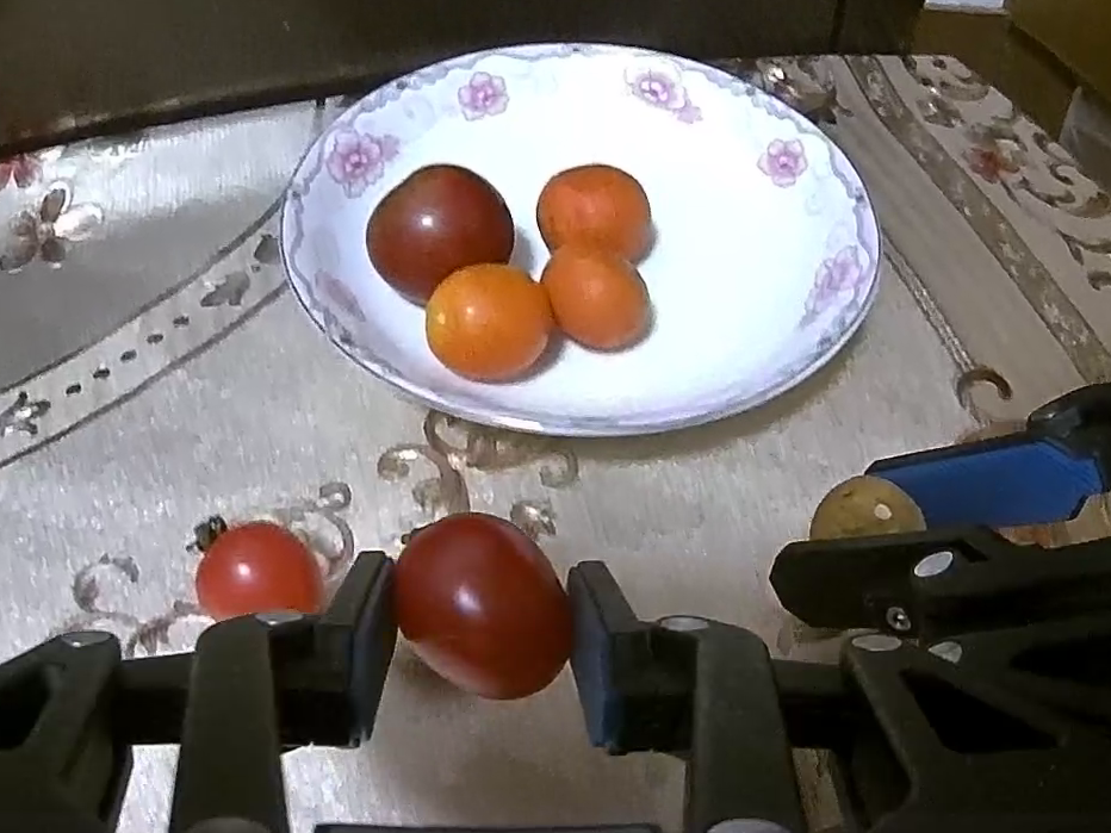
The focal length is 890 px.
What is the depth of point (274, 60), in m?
0.337
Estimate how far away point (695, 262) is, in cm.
28.2
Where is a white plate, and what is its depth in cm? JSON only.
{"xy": [759, 268], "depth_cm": 27.6}
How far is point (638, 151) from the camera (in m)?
0.317
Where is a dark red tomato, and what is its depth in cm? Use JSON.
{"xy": [480, 607], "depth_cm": 13.8}
